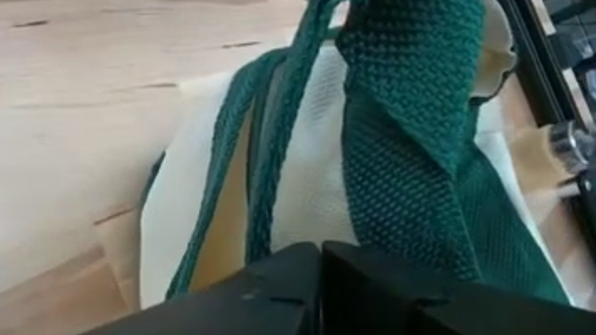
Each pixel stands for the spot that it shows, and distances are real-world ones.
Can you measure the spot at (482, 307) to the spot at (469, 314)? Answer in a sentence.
The vector from the spot at (482, 307) to the spot at (469, 314) has a length of 3 millimetres.
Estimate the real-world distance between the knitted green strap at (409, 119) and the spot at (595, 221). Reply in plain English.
Straight-line distance, the knitted green strap at (409, 119) to the spot at (595, 221): 492 millimetres.
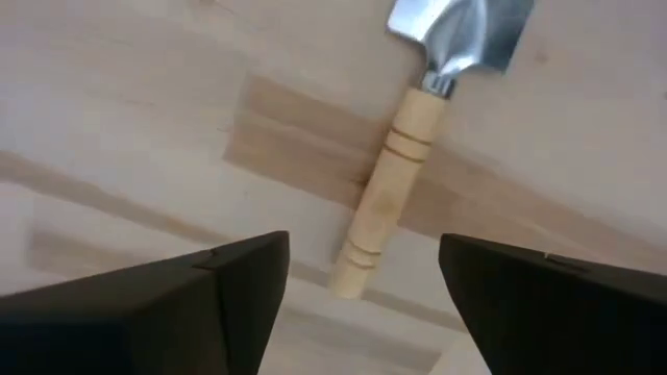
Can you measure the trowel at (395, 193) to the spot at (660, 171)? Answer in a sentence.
The vector from the trowel at (395, 193) to the spot at (660, 171) has a length of 116 millimetres.
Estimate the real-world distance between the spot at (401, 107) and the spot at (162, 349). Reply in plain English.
Straight-line distance, the spot at (401, 107) to the spot at (162, 349): 111 millimetres.
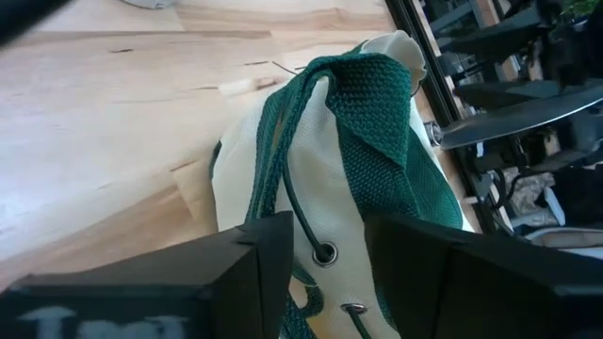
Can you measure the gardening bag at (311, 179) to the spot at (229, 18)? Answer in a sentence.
The vector from the gardening bag at (311, 179) to the spot at (229, 18) has a length of 205 millimetres.
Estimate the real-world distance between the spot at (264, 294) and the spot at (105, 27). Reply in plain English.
Straight-line distance, the spot at (264, 294) to the spot at (105, 27): 197 millimetres.
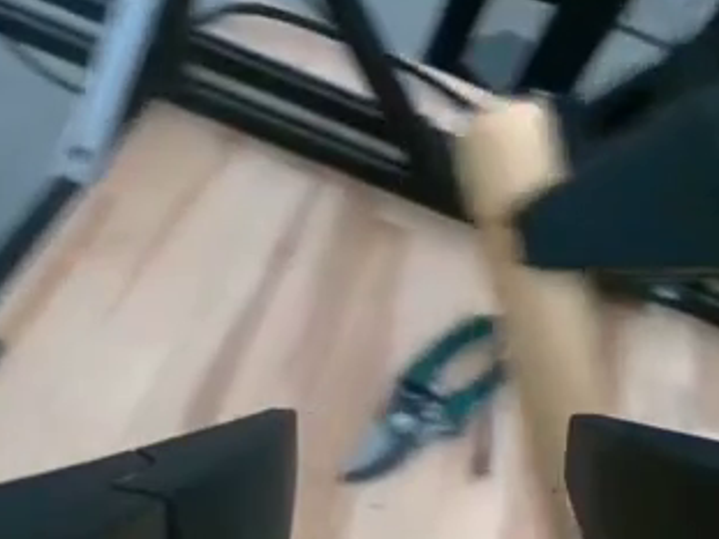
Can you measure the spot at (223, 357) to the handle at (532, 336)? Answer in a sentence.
The vector from the spot at (223, 357) to the handle at (532, 336) has a length of 342 millimetres.
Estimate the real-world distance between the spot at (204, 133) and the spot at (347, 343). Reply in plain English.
Straight-line distance, the spot at (204, 133) to the spot at (347, 343): 202 millimetres.
